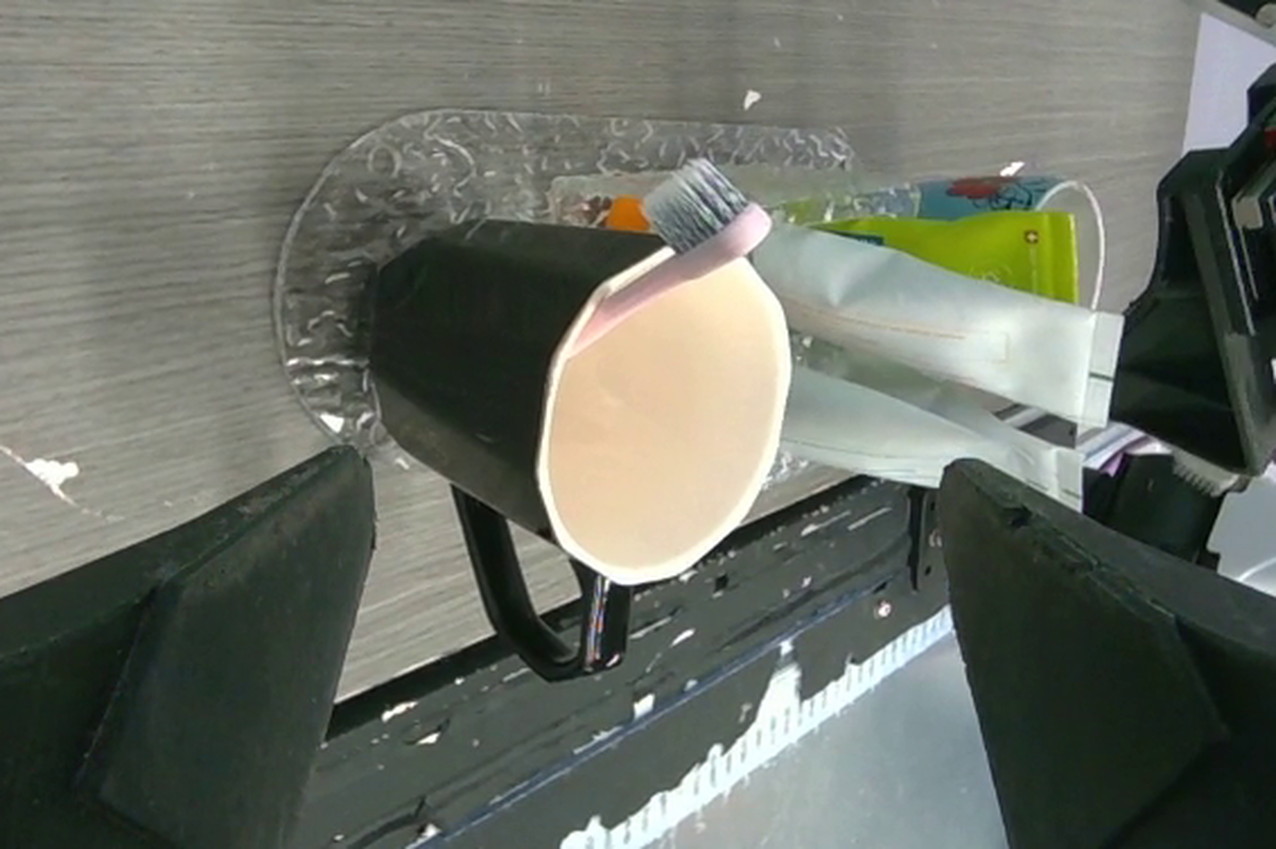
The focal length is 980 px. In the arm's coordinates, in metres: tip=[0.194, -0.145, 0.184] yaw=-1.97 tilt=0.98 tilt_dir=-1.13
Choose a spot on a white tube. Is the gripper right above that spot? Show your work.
White tube: at (1024, 348)
Where the gripper would land: (219, 320)
Gap right in the picture ≈ 0.155 m
Gap up in the picture ≈ -0.006 m
Picture right, in the arm's axes = (cos(yaw), sin(yaw)) = (cos(-1.97), sin(-1.97)) = (-0.389, -0.921)
Picture up, in the arm's axes = (-sin(yaw), cos(yaw)) = (0.921, -0.389)
Move = gap right * picture right + gap up * picture up = 0.155 * (-0.389, -0.921) + (-0.006) * (0.921, -0.389) = (-0.066, -0.140) m
Goal = tip + move = (0.194, -0.145) + (-0.066, -0.140) = (0.128, -0.285) m
Distance to move = sqrt((-0.066)^2 + (-0.140)^2) = 0.155 m
Lined up (within 0.02 m)? 0.155 >= 0.02, so no
